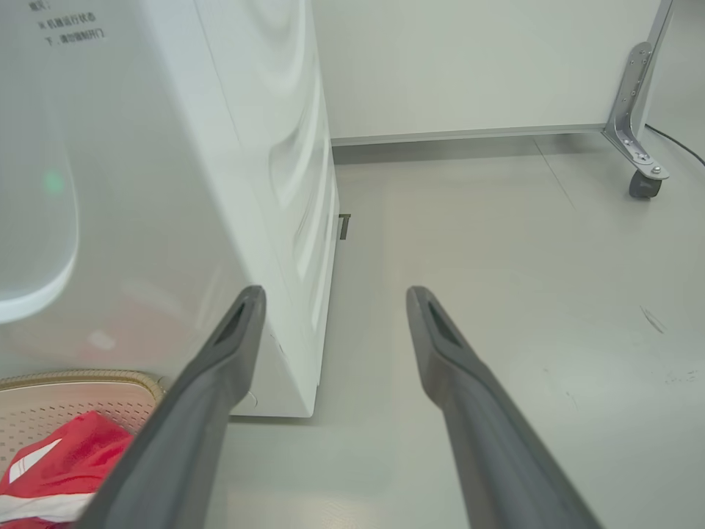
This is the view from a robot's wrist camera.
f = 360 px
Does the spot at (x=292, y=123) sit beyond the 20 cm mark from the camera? Yes.
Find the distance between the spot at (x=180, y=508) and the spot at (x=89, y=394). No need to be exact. It comes to 36 cm.
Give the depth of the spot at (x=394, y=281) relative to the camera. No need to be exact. The camera is 54 cm from the spot at (x=394, y=281).
